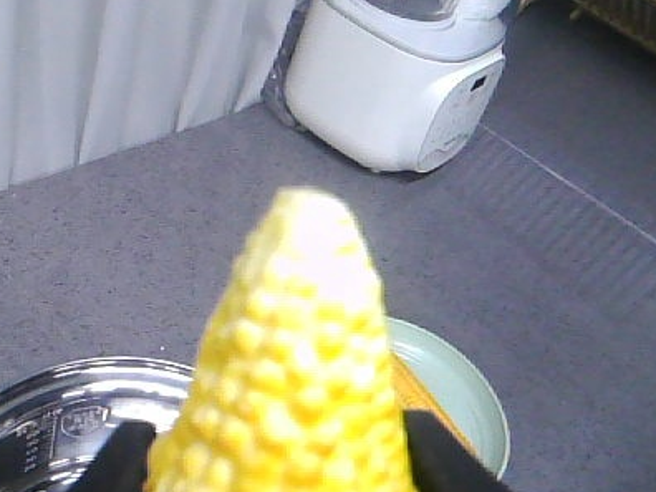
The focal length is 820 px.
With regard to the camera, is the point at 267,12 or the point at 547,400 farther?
the point at 267,12

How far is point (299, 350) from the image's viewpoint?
95 millimetres

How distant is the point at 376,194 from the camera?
94.0 cm

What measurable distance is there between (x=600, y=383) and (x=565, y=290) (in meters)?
0.13

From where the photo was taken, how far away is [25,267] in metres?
0.70

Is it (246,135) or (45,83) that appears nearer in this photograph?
(45,83)

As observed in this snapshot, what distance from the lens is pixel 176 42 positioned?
840mm

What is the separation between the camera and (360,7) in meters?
0.88

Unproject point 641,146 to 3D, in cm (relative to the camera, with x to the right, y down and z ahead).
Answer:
(44.3, -14.1, 121.3)

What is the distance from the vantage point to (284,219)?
4.01 inches

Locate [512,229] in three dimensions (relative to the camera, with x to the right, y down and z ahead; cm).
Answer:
(21.2, -2.0, 96.9)

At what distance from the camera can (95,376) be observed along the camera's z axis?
48.3cm

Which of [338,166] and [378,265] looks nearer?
[378,265]

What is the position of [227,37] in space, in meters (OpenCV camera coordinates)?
(-0.107, -0.224, 0.878)

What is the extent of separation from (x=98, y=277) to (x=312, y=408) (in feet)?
2.16

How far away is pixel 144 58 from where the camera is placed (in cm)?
81.8

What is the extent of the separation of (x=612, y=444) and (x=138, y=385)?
1.533 ft

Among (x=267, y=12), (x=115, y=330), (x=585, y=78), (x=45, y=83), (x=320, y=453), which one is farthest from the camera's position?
(x=585, y=78)

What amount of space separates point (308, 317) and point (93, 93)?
28.90 inches

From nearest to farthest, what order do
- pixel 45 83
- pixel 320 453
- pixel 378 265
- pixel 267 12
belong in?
pixel 320 453 → pixel 45 83 → pixel 378 265 → pixel 267 12

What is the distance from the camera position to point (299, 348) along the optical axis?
95 mm

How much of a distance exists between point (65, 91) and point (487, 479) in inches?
29.14

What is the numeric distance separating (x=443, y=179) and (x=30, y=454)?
25.64 inches
